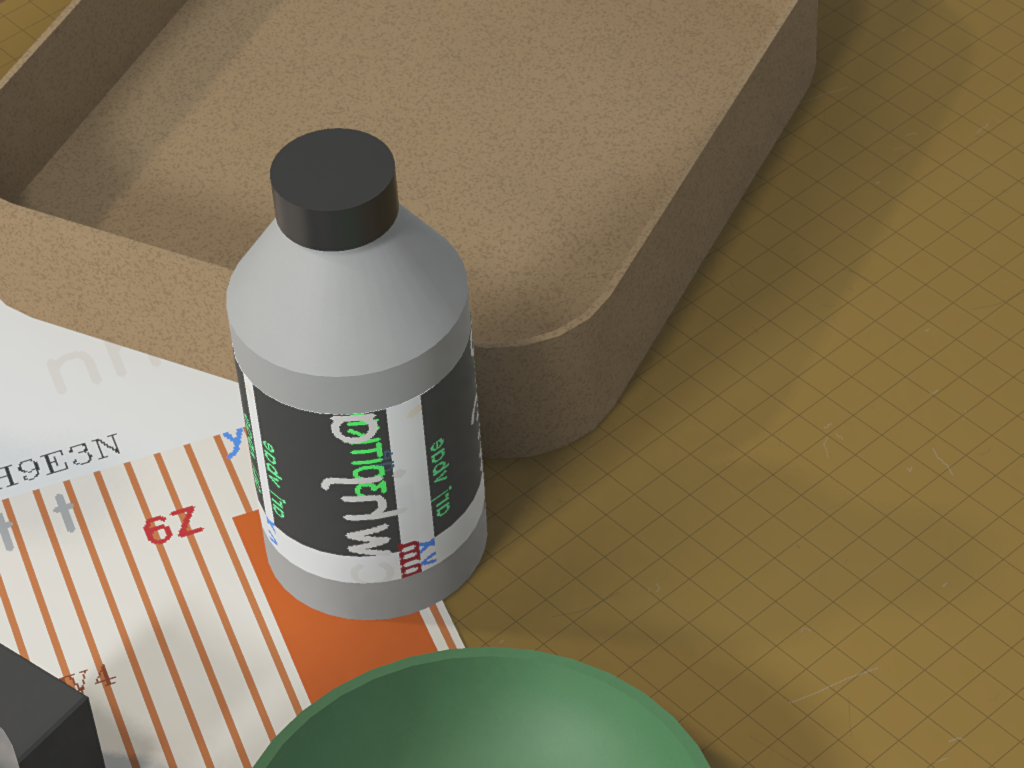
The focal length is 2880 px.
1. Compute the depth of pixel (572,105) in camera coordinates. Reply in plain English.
Looks like 90 cm.
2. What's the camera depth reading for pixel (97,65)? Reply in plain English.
About 90 cm from the camera.
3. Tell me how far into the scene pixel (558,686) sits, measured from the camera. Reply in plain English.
It's roughly 71 cm from the lens.
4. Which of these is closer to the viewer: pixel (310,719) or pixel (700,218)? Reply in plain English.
pixel (310,719)
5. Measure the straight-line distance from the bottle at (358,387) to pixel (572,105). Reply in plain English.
Around 23 cm, point to point.
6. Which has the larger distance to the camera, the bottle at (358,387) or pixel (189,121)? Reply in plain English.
That's pixel (189,121).
